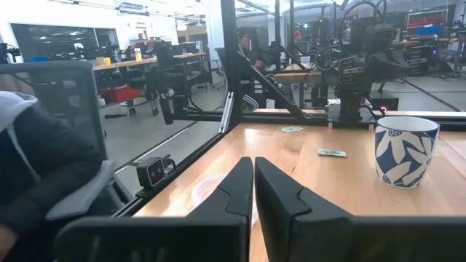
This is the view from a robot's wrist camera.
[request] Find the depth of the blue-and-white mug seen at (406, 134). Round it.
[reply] The depth is 14 inches.
